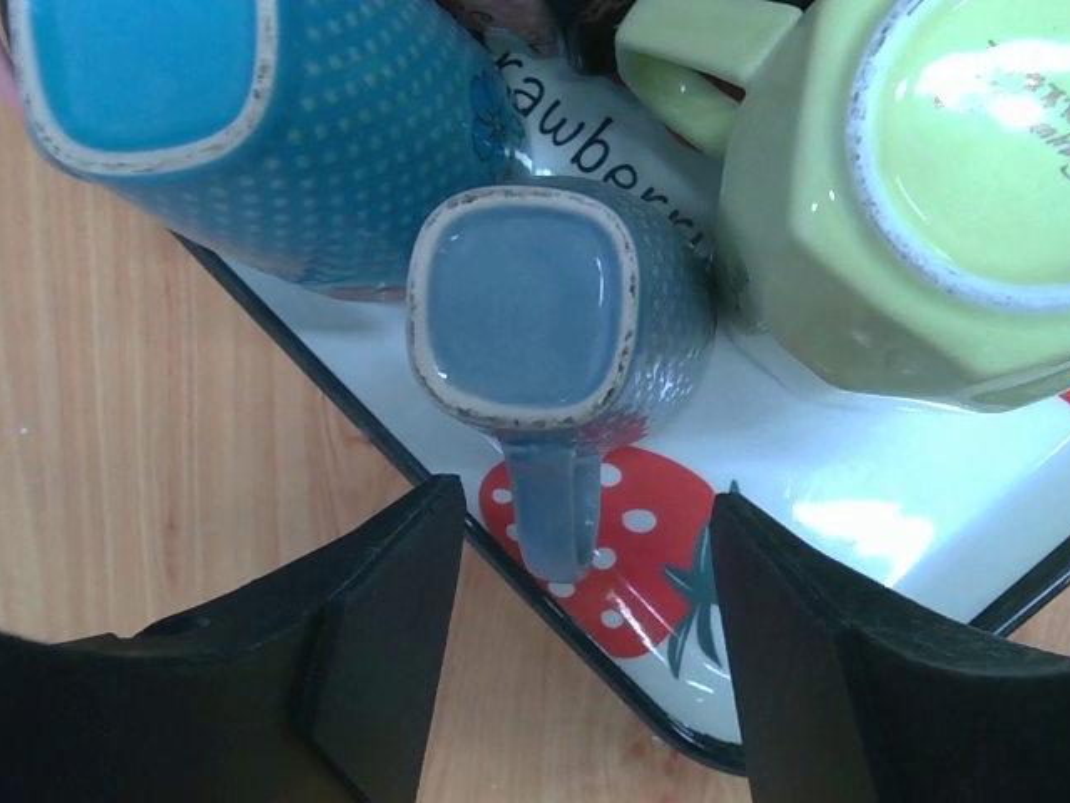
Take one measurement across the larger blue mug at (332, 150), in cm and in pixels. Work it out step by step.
Actual span: about 10.4 cm
Endpoints: (40, 150), (517, 150)
Span in the image = 517 - 40 = 477 px
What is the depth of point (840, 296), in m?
0.10
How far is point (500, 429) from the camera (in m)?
0.13
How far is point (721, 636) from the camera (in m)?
0.21
